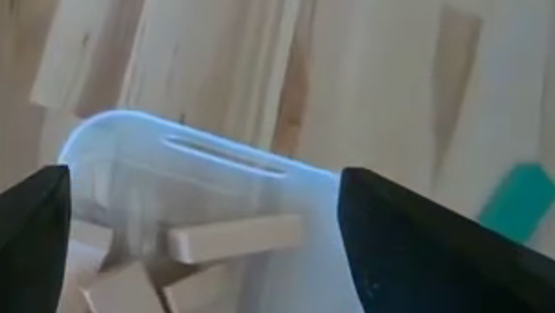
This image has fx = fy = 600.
Compute the depth of the spot at (164, 185) in camera coordinates. Report lengths in metres. Round it. 0.31 metres
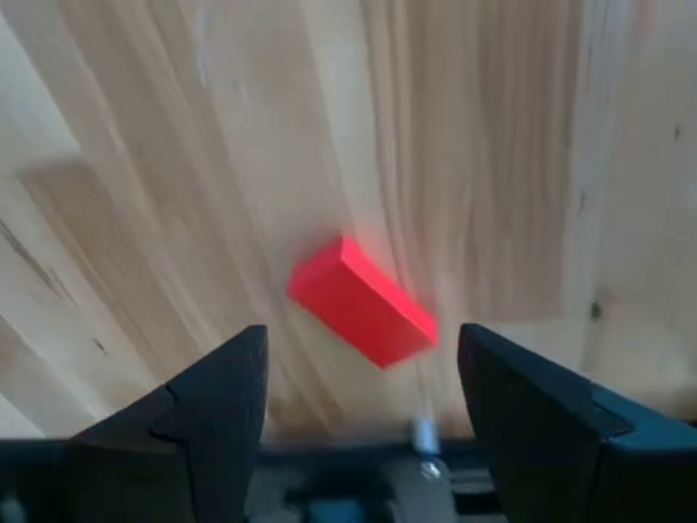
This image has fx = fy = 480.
Compute the depth of the spot at (687, 291) in camera coordinates. Report lengths in metres. Round it. 0.20 metres
